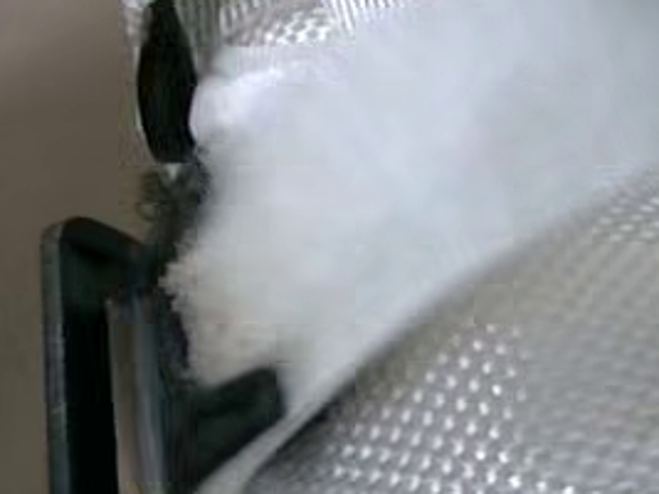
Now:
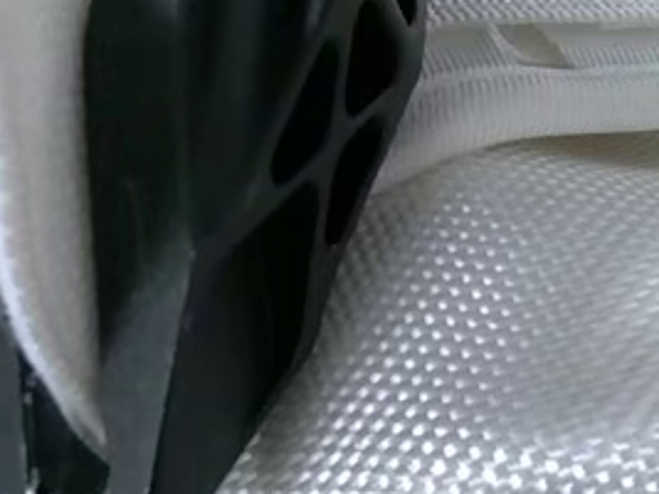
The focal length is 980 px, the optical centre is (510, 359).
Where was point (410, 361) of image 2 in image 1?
moved
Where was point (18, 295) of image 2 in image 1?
moved
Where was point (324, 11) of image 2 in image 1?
moved
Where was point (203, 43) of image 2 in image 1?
moved
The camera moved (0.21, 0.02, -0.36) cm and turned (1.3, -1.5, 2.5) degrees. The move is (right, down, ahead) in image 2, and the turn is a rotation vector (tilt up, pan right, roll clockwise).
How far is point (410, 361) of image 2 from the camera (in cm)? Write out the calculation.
In image 1: it moved, so can't triangulate
Depth ≈ 7.3 cm
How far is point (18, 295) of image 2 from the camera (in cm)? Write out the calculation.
In image 1: it moved, so can't triangulate
Depth ≈ 5.5 cm
